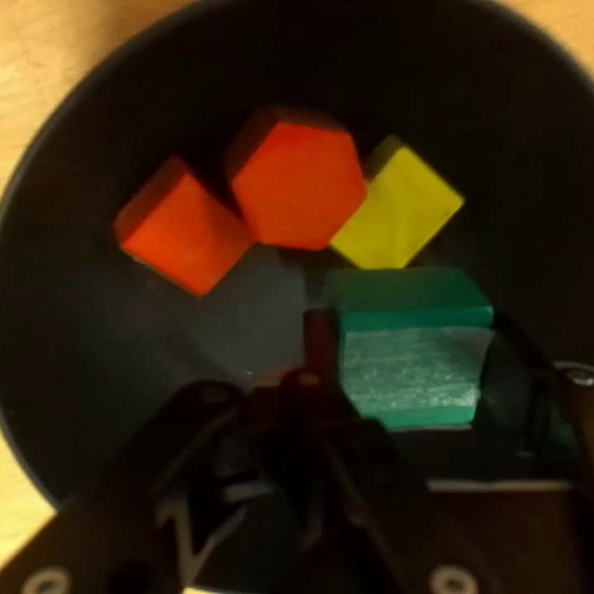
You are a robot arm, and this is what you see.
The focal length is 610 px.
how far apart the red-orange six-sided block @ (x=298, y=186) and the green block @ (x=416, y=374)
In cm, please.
Straight-line distance, the red-orange six-sided block @ (x=298, y=186) to the green block @ (x=416, y=374): 6.0 cm.

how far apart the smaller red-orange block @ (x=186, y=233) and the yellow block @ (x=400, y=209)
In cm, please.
Straight-line distance, the smaller red-orange block @ (x=186, y=233) to the yellow block @ (x=400, y=209): 6.4 cm.

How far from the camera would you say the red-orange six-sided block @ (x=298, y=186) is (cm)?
The z-distance from the camera to the red-orange six-sided block @ (x=298, y=186) is 16.4 cm.

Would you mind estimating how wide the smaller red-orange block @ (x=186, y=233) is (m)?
The width across the smaller red-orange block @ (x=186, y=233) works out to 0.033 m.

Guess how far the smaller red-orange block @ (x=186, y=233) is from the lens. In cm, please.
The smaller red-orange block @ (x=186, y=233) appears at a camera distance of 16.9 cm.

